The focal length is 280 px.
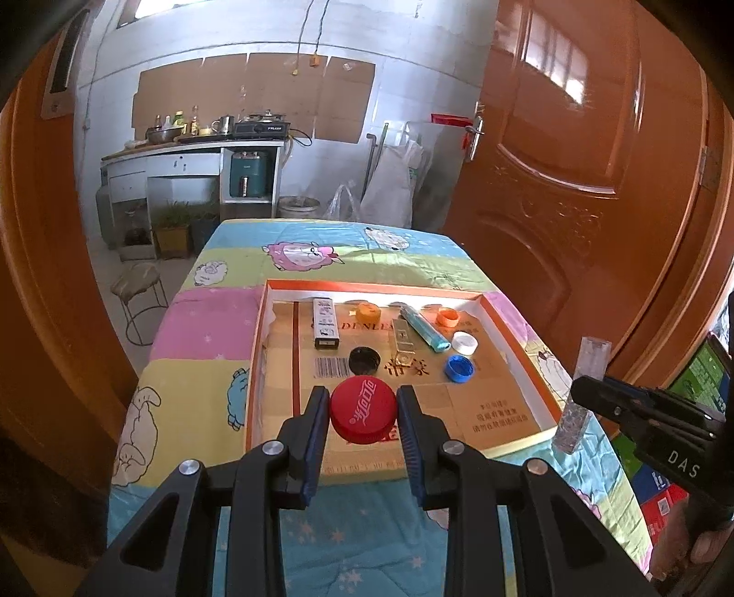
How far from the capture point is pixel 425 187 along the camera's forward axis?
4.935ft

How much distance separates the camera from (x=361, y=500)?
178 millimetres

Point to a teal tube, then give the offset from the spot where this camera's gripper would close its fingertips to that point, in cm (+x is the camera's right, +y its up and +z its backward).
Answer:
(424,328), offset (7.1, 2.7, -19.6)

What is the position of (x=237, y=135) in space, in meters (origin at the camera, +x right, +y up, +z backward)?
(-0.667, 0.975, -1.136)

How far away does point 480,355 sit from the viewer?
12.66 inches

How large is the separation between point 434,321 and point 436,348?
2.59 inches

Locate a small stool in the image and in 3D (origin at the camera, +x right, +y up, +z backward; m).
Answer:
(136, 282), at (-0.935, 0.160, -0.867)

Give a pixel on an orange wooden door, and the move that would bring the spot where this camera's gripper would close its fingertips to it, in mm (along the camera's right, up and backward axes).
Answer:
(574, 160), offset (522, 435, -338)

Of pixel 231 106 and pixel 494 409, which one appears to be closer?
pixel 494 409

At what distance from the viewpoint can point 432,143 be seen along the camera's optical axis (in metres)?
1.698

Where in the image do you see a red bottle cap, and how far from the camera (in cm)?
[364,413], 11.1 cm

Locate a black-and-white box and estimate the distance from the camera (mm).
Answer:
(325, 323), 299 mm

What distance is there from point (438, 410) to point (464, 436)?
1.42 inches

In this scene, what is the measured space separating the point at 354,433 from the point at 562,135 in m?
0.831

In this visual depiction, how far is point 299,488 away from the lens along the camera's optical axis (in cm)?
6.7

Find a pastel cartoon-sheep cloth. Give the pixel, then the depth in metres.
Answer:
(215, 322), 0.289 metres

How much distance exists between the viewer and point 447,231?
1.074m

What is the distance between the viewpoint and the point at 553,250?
0.591 m

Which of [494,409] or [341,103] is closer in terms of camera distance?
[494,409]

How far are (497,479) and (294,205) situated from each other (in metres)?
1.890

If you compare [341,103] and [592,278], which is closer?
[592,278]

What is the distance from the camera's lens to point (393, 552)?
14.9cm

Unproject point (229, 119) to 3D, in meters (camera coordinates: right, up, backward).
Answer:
(-0.901, 1.343, -1.361)
